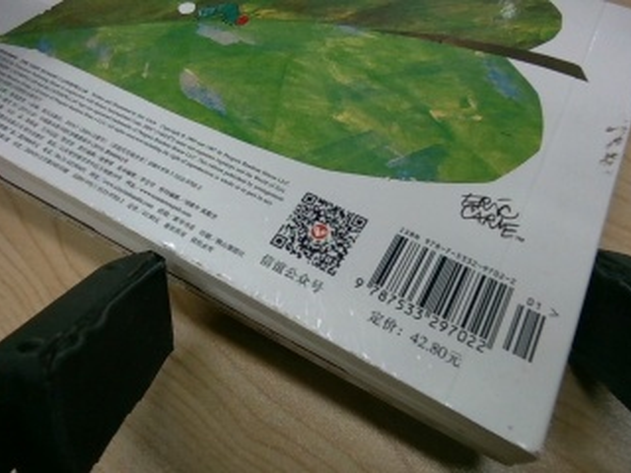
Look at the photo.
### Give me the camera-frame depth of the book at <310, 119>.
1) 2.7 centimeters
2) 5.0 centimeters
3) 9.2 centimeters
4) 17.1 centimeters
3

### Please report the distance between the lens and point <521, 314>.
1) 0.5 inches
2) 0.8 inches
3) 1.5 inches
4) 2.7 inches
4

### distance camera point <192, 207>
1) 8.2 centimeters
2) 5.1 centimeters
1

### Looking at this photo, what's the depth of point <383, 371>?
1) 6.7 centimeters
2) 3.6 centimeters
1

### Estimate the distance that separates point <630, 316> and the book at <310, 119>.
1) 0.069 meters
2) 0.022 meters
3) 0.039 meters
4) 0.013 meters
1

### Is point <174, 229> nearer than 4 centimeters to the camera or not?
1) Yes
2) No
2

